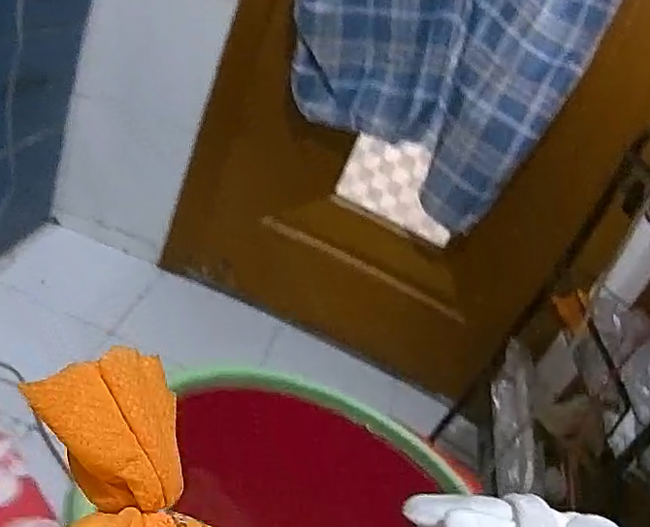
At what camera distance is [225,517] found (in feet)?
1.339

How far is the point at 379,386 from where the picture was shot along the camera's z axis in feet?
4.413

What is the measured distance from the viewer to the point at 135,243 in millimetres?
1367

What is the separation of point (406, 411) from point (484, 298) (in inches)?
12.07

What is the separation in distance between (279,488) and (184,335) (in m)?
0.843

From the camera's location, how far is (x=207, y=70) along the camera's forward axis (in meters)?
1.169

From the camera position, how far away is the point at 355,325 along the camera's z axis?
4.467 feet

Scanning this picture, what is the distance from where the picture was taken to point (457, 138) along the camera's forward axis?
1053 mm

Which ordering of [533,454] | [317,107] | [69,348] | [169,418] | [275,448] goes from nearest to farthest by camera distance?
[169,418], [275,448], [533,454], [69,348], [317,107]

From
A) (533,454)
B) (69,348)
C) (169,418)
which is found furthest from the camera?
(69,348)

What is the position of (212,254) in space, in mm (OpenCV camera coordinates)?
(-249, -22, 1342)

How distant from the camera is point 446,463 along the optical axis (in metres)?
0.367

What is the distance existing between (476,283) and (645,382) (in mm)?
712

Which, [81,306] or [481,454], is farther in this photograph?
[81,306]

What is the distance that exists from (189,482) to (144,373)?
11.47 inches

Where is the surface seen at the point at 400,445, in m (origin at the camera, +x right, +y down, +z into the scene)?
(0.052, 0.116, 0.382)

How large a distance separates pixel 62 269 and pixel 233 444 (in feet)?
3.290

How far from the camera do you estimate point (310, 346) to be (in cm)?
135.9

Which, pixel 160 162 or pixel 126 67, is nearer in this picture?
pixel 126 67

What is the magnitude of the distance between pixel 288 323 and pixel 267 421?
101.3 centimetres

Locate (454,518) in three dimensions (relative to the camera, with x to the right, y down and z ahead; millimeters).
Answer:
(48, 84, 191)

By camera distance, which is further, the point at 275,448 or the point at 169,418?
the point at 275,448

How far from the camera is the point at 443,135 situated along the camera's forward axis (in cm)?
107.7
